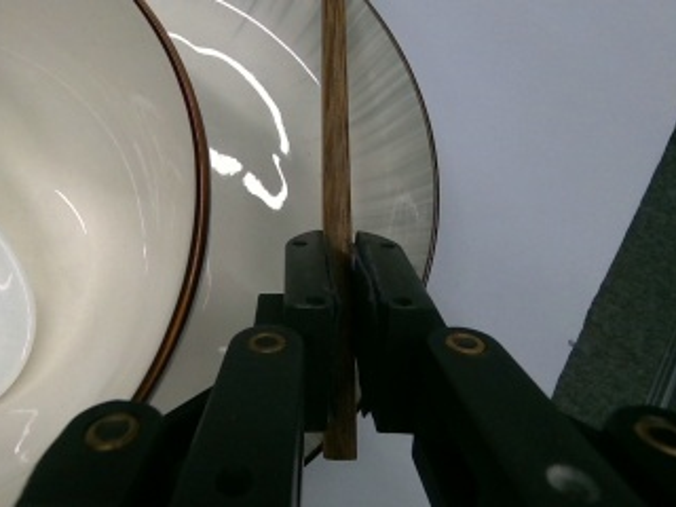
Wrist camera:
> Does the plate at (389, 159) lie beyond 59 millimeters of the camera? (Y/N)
Y
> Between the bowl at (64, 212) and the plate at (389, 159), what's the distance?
87 millimeters
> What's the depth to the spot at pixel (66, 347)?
107 millimeters
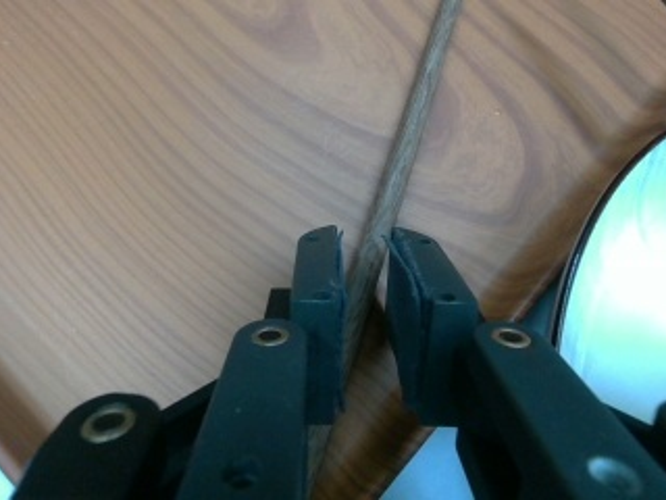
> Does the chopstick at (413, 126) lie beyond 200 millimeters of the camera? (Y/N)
N
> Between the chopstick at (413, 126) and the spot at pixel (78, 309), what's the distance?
101 millimeters
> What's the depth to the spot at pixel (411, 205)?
124 millimeters
